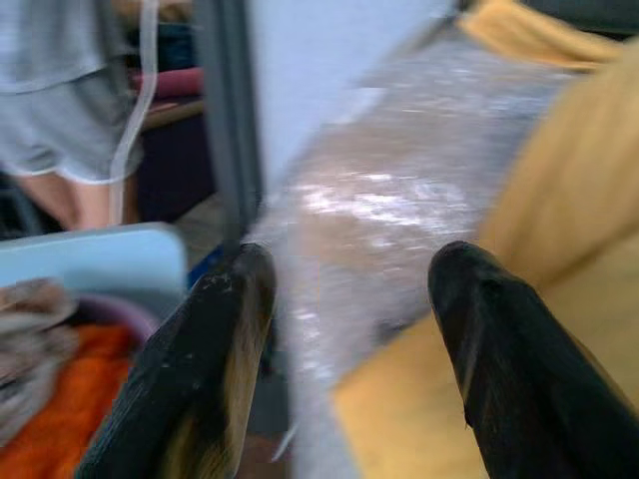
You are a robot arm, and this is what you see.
> Compute the depth of the point at 430,134 in camera coordinates.
Around 192 mm.
> From the camera, how far is the point at 265,164?
Close to 849 mm.
> Can you tell how far the point at 271,97 is from the camera?
Roughly 775 mm from the viewpoint.
